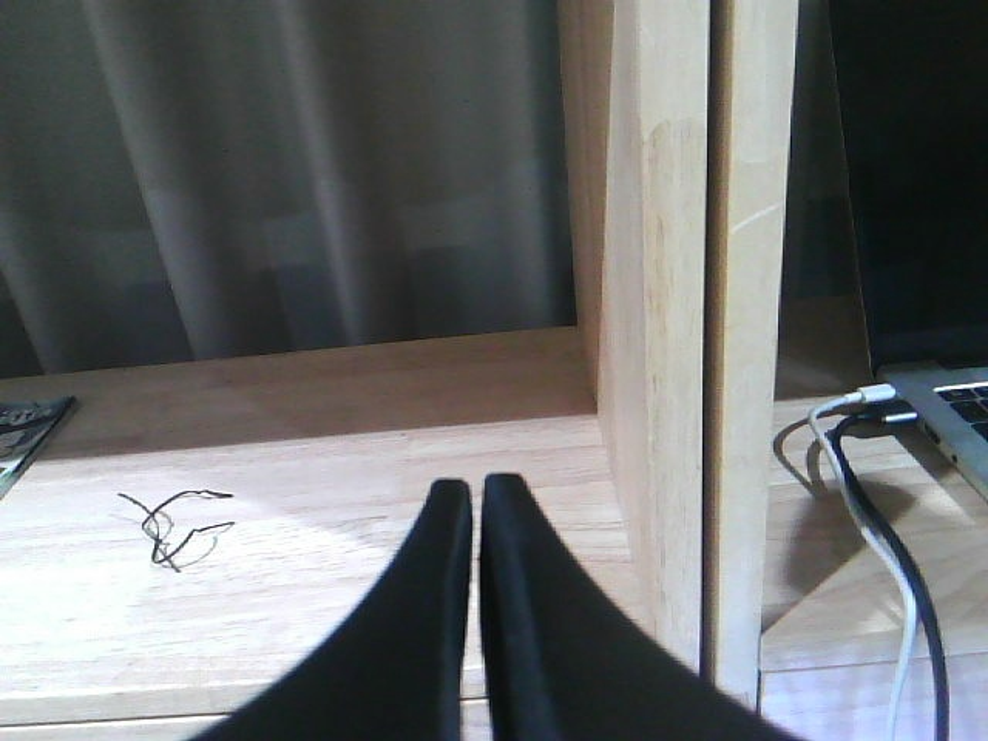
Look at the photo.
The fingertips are 166 mm off the shelf.
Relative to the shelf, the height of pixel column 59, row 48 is 225 mm.
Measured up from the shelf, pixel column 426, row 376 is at 0 mm.
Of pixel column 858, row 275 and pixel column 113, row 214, pixel column 113, row 214 is higher.
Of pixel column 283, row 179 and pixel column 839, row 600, pixel column 839, row 600 is lower.
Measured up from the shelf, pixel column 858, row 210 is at 96 mm.
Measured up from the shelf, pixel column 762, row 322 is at 136 mm.
